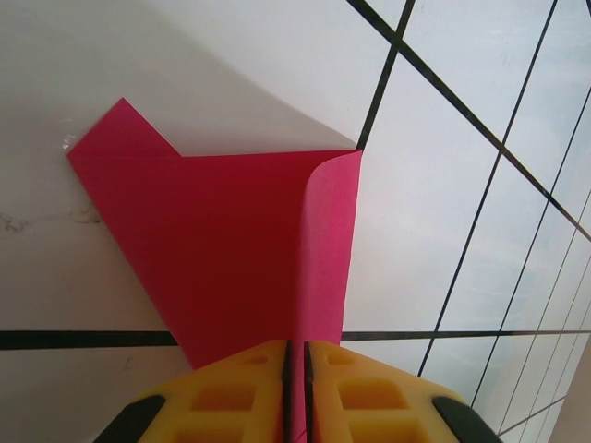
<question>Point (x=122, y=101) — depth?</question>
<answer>7.1 centimetres.</answer>
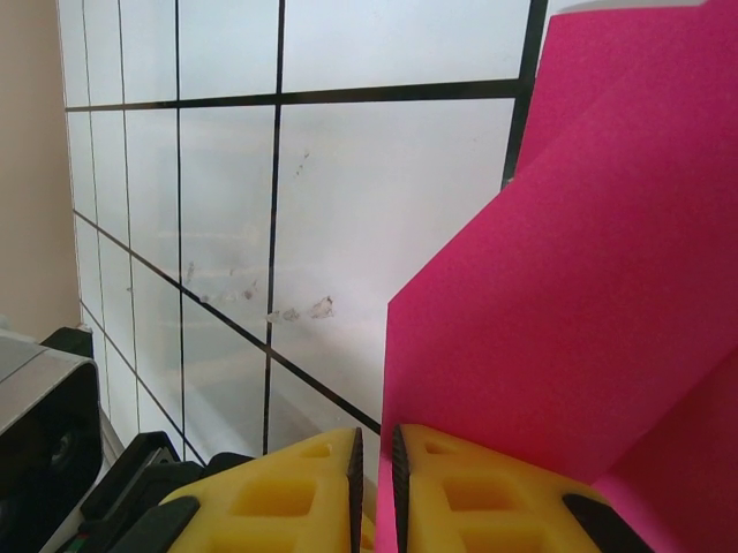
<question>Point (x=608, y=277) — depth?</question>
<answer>6.1 centimetres.</answer>
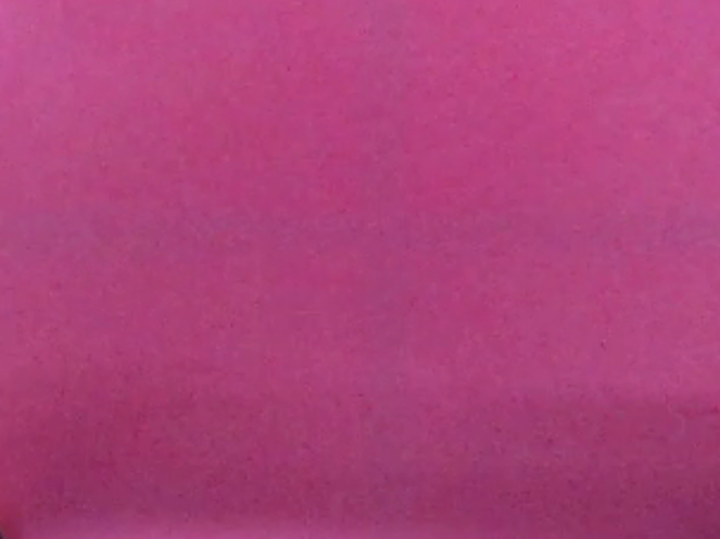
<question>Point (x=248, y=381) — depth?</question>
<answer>9.3 centimetres.</answer>
